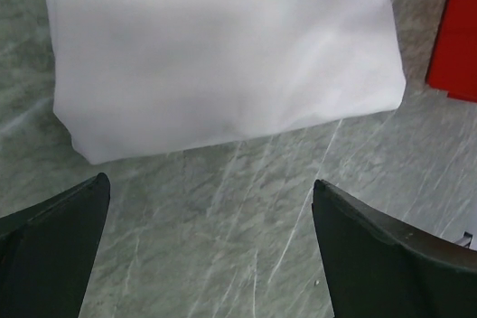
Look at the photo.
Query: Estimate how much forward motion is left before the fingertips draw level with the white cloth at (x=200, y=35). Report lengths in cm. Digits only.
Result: 9
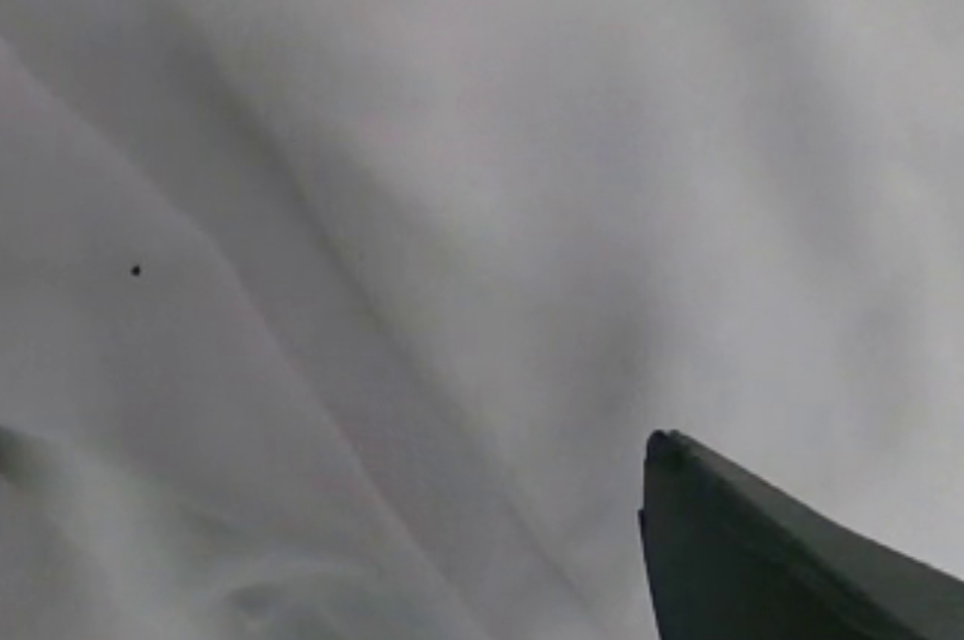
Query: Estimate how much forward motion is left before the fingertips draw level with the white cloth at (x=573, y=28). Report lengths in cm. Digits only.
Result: 4
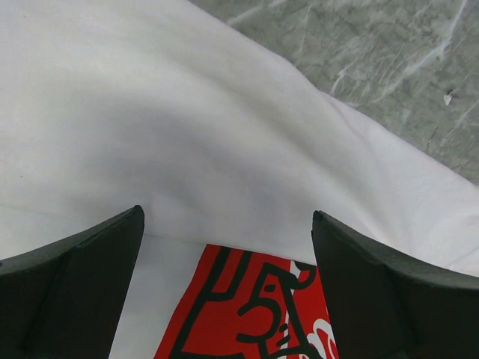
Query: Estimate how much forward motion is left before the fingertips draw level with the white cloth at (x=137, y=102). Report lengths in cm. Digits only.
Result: 5
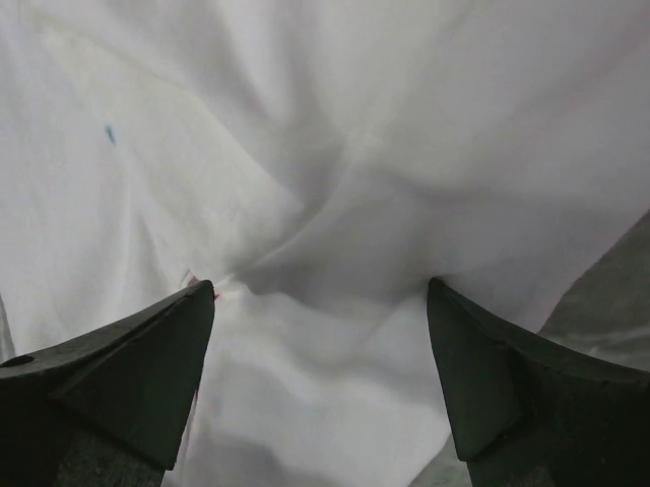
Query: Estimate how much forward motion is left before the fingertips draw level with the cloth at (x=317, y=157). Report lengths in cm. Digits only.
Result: 3
